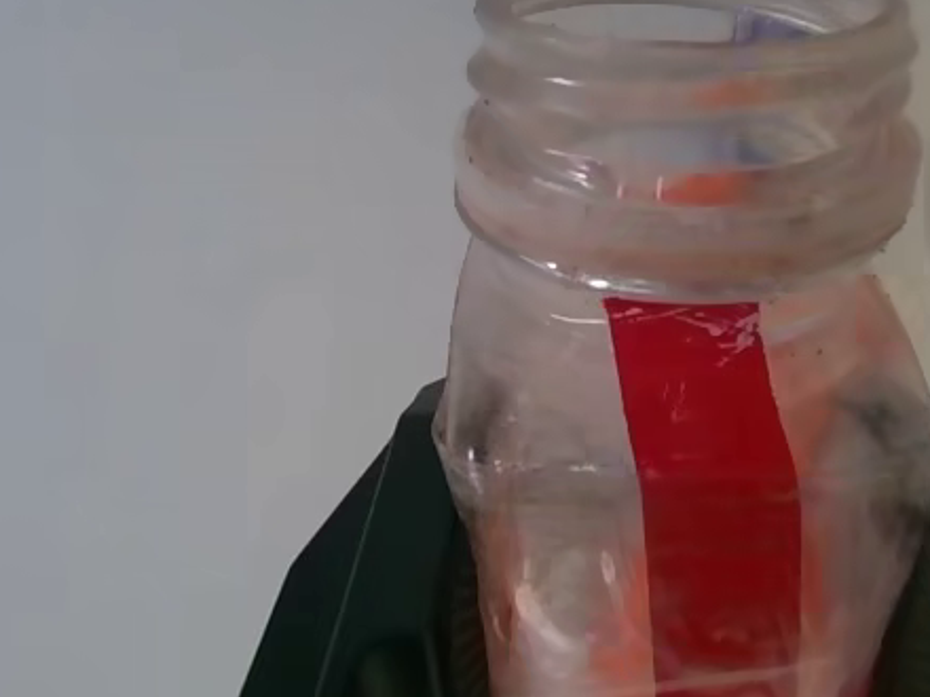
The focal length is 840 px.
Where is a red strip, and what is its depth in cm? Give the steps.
Position in the image: (704, 425)
Edges: (647, 561), (800, 544)
Size in the image = sqrt((800 - 647)**2 + (561 - 544)**2) = 154 px
Real size ~ 1.2 cm
Depth = focal length * real size / size in the image = 840 * 1.2 / 154 = 6.5 cm
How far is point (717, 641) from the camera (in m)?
0.066
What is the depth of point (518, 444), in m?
0.067
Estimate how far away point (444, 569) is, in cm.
6.4
